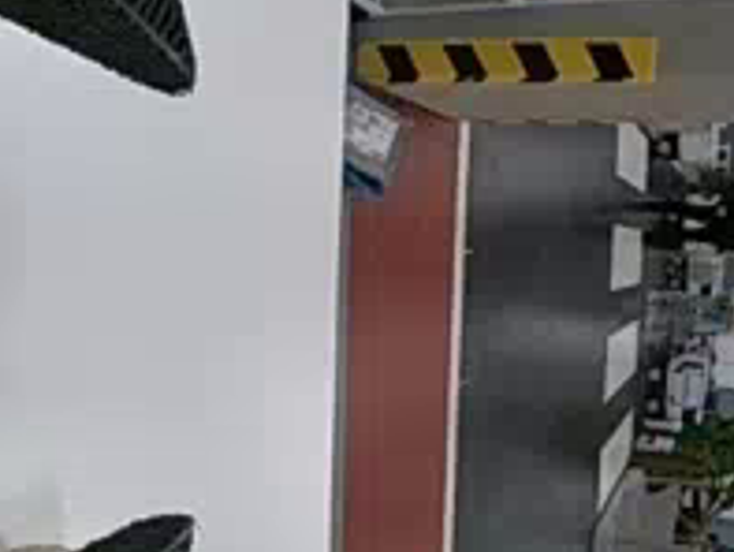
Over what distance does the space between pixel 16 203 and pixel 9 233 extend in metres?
0.010

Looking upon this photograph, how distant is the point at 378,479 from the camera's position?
8.916ft

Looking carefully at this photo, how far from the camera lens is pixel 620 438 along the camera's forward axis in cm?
716.5

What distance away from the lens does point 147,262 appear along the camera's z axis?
350mm

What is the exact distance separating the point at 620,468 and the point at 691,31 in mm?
6169

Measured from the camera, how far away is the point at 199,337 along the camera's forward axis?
382 mm

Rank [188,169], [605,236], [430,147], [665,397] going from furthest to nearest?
1. [665,397]
2. [605,236]
3. [430,147]
4. [188,169]

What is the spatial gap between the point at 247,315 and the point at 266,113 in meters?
0.100

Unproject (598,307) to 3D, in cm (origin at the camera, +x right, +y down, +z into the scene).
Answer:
(174.0, 23.7, 587.4)

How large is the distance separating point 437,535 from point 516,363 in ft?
3.721

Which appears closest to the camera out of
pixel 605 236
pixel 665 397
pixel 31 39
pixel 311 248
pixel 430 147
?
pixel 31 39

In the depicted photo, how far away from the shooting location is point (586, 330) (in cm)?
563.4

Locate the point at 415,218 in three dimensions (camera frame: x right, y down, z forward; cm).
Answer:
(17.8, -19.7, 280.1)

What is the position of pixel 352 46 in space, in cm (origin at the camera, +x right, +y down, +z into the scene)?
(-2.8, -61.1, 221.7)

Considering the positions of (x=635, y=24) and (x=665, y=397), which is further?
(x=665, y=397)

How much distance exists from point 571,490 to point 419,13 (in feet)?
13.508

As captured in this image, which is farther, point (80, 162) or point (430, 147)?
point (430, 147)

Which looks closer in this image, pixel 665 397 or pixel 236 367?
pixel 236 367

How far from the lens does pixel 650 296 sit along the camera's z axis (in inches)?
340.20

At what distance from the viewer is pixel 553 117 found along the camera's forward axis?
8.648 feet

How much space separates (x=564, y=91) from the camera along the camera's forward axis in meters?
2.162

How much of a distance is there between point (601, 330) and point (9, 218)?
20.280ft

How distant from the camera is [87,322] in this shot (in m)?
0.325
